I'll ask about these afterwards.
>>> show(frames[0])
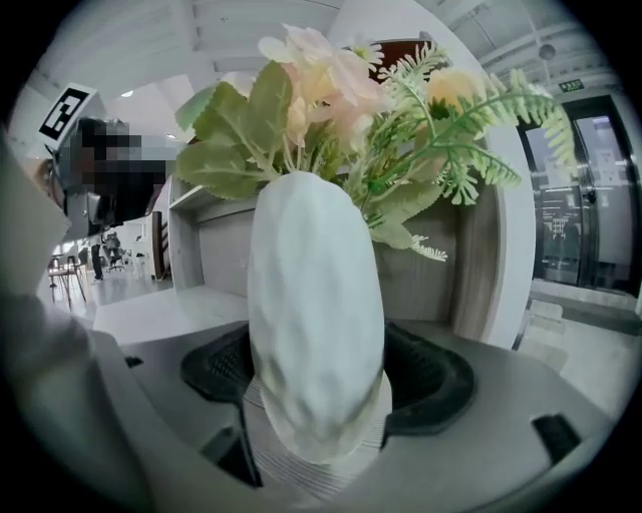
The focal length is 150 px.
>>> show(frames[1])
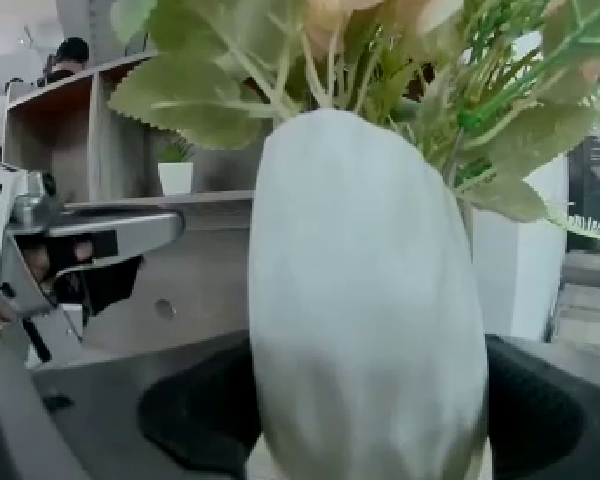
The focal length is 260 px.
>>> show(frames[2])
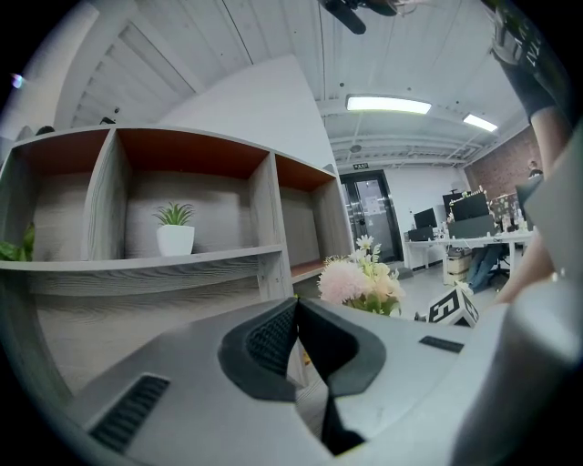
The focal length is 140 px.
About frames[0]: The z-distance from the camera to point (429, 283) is 26.7 cm.
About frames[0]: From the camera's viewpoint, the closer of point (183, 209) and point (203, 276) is point (183, 209).
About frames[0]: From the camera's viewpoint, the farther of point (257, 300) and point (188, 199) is point (188, 199).
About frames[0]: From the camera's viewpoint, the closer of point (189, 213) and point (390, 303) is point (390, 303).
